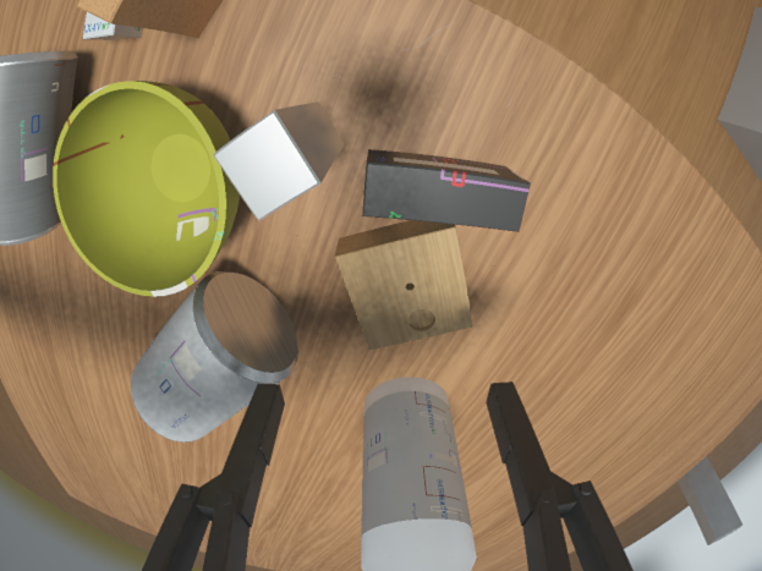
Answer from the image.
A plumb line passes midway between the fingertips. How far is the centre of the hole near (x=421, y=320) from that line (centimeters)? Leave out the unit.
2.6
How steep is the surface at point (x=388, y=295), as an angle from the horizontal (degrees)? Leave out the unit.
0
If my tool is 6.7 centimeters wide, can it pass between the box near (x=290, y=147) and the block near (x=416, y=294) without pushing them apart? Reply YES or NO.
NO
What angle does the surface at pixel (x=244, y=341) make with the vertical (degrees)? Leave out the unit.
0
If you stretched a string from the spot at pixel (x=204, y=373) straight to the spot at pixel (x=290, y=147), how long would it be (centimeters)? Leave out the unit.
12.5
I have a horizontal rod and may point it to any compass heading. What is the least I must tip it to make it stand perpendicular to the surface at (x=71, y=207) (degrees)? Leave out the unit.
3
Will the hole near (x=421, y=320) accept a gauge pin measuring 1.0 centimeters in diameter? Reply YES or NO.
YES
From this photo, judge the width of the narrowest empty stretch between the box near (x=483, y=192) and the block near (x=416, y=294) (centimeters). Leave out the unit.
0.6
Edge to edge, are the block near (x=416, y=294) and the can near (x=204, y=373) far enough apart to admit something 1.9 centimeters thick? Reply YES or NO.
YES
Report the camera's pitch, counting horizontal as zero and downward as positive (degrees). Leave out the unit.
59
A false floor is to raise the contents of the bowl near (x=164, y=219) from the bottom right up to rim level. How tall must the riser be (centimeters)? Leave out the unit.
5.5
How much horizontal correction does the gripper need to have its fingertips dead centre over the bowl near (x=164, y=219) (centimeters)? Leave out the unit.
14.2
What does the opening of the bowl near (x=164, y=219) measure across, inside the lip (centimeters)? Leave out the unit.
10.0
